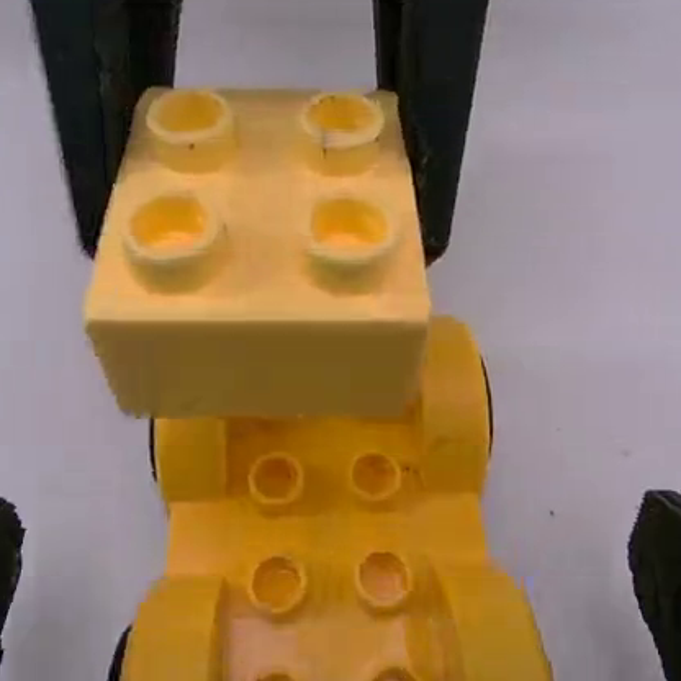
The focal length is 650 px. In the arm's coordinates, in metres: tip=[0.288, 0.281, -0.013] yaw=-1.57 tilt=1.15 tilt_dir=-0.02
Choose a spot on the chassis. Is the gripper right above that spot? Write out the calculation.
Chassis: at (328, 526)
Spot straight below the gripper: (330, 531)
Error right in the picture ≈ 0.000 m
Error up in the picture ≈ 0.003 m
Picture right, in the arm's axes = (cos(yaw), sin(yaw)) = (cos(-1.57), sin(-1.57)) = (0.001, -1.000)
Picture up, in the arm's axes = (-sin(yaw), cos(yaw)) = (1.000, 0.001)
Move = error right × picture right + error up × picture up = 0.000 × (0.001, -1.000) + 0.003 × (1.000, 0.001) = (0.003, 0.000) m
New position = tip + move = (0.288, 0.281) + (0.003, 0.000) = (0.291, 0.281) m
Length of the move = √(0.003² + 0.000²) = 0.003 m
Lined up (within 0.02 m)? 0.003 < 0.02, so yes
